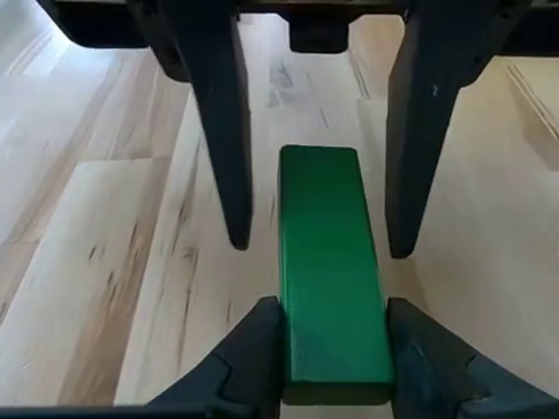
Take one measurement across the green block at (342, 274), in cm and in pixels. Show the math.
Actual span ≈ 2.3 cm
Opposite edges: (280, 276), (377, 273)
Apparent span = √((377 - 280)² + (276 - 273)²) = 97 px
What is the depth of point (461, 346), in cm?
7.9
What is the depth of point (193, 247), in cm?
16.3
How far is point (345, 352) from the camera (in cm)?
9.2
